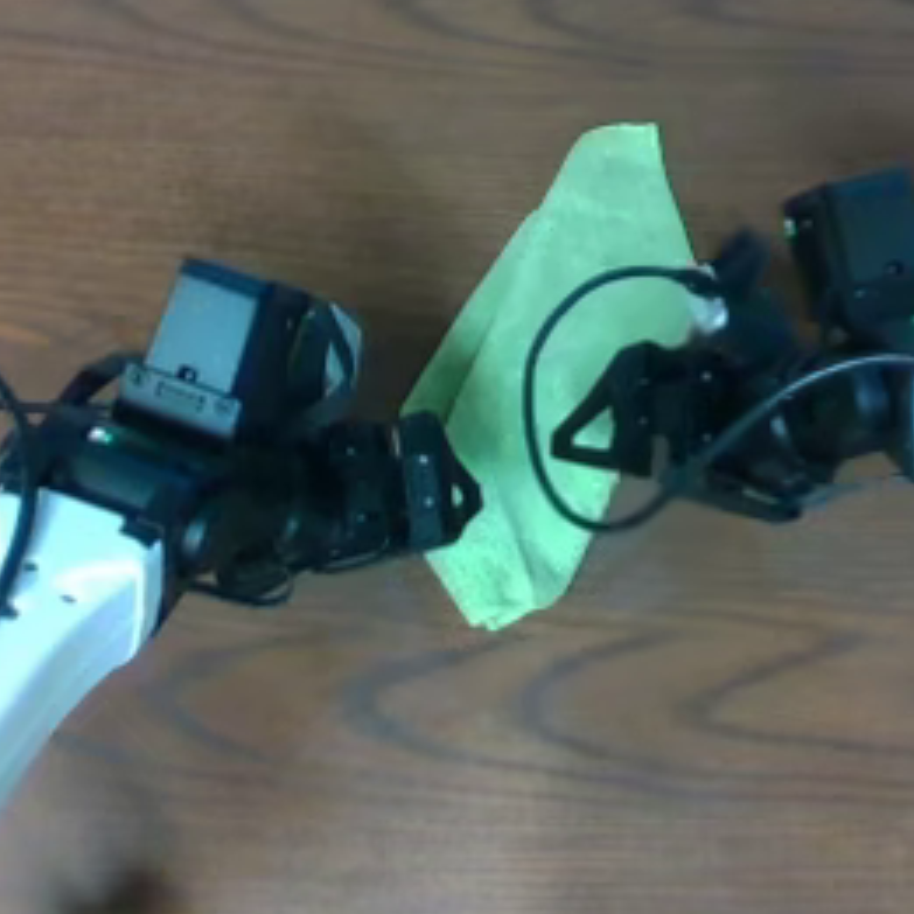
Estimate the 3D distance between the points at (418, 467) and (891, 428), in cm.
21.8
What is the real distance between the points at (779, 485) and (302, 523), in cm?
24.7
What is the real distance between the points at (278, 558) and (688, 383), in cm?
21.5
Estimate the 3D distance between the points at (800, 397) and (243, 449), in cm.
26.1
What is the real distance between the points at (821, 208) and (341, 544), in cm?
26.8
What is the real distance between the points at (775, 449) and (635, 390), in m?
0.073
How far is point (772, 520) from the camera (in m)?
0.839
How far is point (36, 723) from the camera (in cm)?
52.3
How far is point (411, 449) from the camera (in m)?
0.758
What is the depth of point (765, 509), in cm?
82.3
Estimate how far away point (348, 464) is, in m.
0.742
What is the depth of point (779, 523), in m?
0.844
